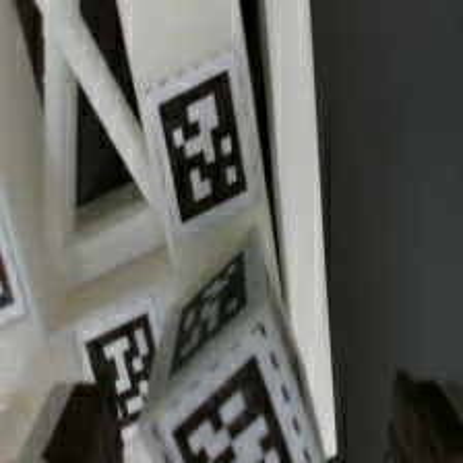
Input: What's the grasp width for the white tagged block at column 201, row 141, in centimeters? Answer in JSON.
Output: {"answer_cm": 2.6}
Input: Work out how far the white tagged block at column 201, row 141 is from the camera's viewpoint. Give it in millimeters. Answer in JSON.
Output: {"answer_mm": 99}
